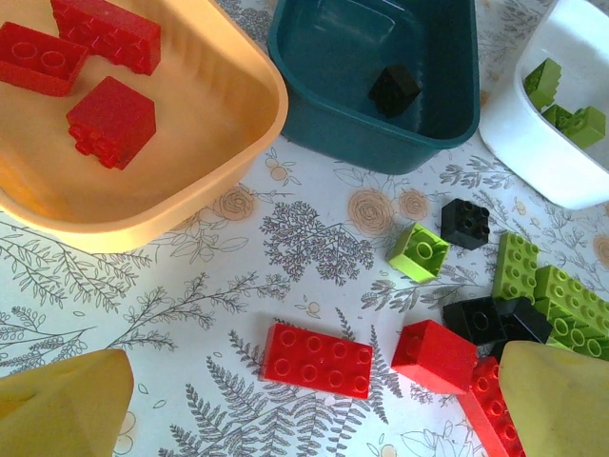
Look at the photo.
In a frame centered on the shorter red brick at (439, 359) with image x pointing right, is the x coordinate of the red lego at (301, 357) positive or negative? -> Negative
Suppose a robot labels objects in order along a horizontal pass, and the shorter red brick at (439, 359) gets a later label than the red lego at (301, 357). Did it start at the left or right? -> Left
